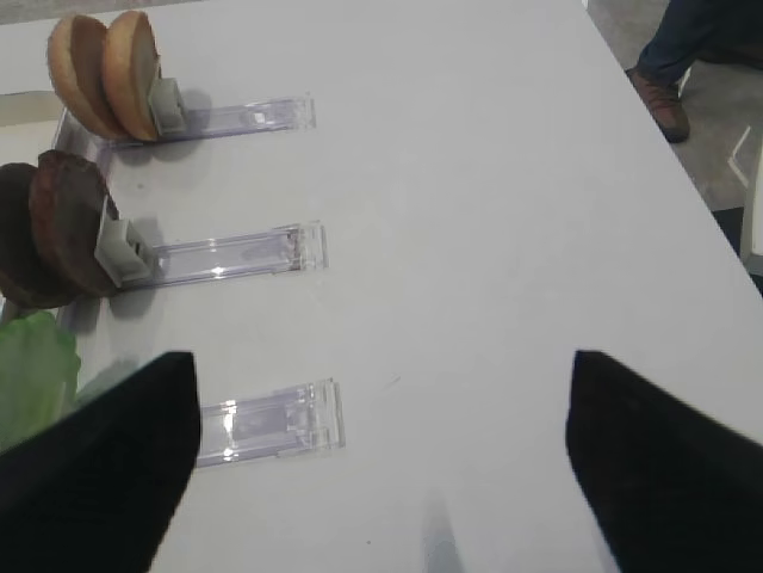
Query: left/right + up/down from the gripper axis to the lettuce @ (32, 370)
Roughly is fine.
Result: You'd move 17 cm to the left and 8 cm down.
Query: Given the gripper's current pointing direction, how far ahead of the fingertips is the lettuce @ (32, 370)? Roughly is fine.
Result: About 14 cm, forward only.
